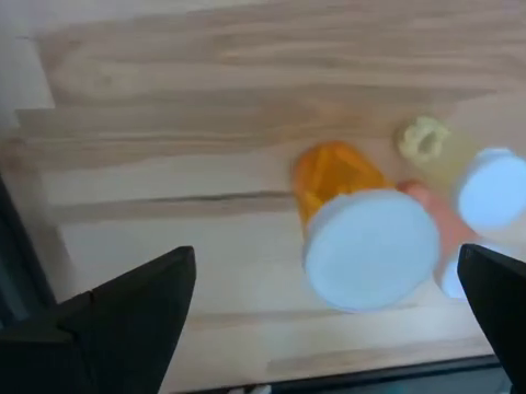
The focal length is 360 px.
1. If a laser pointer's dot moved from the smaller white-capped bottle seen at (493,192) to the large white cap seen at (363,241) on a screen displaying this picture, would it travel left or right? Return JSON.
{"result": "left"}
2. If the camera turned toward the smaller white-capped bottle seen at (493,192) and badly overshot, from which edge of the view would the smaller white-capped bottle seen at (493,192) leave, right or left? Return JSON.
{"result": "left"}
